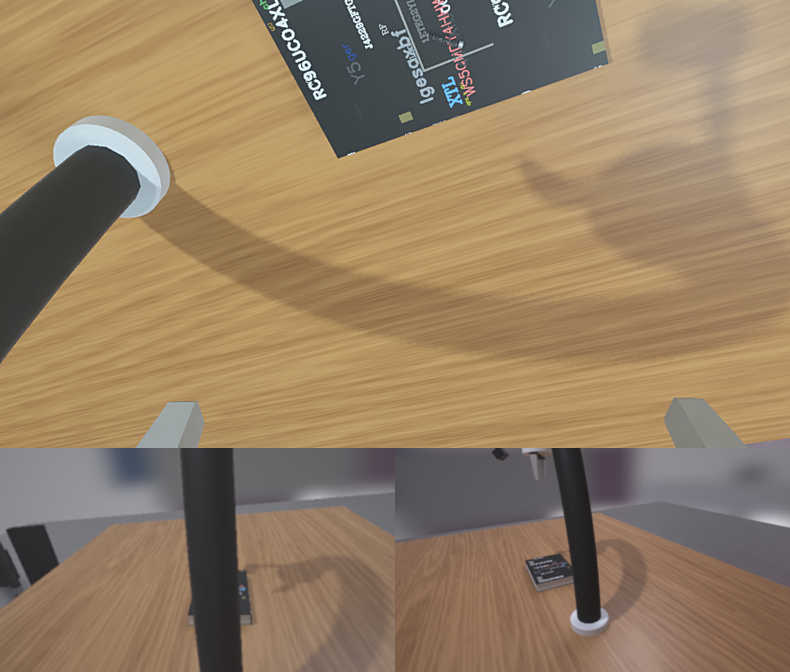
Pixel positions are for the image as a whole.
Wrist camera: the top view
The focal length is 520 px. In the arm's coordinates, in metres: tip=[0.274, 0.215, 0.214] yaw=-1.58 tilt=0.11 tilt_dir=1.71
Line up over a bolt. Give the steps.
Bolt: pixel (447, 40)
Spot straight below the gripper: (450, 32)
Gap right in the picture ≈ -0.002 m
Gap up in the picture ≈ -0.005 m
Picture right, in the arm's axes = (cos(yaw), sin(yaw)) = (cos(-1.58), sin(-1.58)) = (-0.009, -1.000)
Picture up, in the arm's axes = (-sin(yaw), cos(yaw)) = (1.000, -0.009)
Move = gap right × picture right + gap up × picture up = -0.002 × (-0.009, -1.000) + (-0.005) × (1.000, -0.009) = (-0.005, 0.002) m
Goal = tip + move = (0.274, 0.215) + (-0.005, 0.002) = (0.269, 0.217) m
Length of the move = √((-0.005)² + 0.002²) = 0.005 m
Lined up before the move (within 0.02 m)? 0.005 < 0.02, so yes
